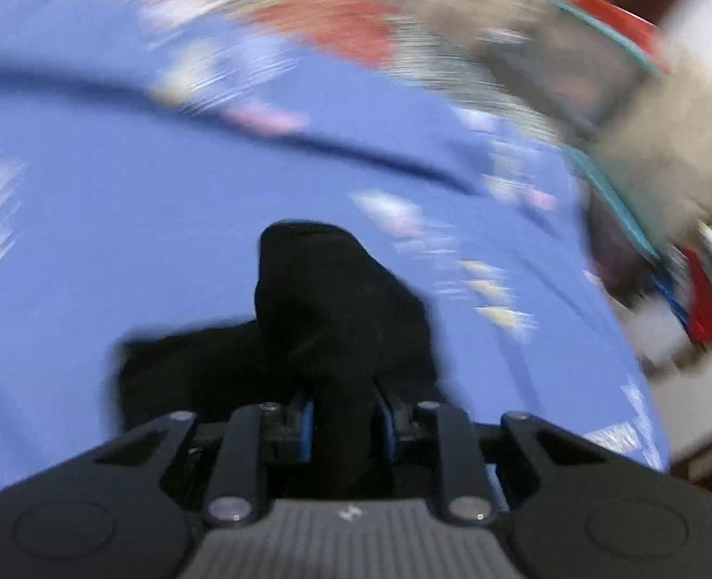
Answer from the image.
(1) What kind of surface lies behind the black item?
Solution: a blue patterned cloth
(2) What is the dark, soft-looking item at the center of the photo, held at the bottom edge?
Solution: a piece of black fabric
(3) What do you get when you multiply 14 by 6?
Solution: Multiplying 14 by 6 gives 84.
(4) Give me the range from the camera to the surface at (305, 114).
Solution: approx. 49.1cm
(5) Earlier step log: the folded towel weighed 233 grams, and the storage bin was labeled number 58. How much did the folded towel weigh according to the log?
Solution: The folded towel weighed 233 grams.
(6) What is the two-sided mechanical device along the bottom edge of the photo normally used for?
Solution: gripping and holding objects
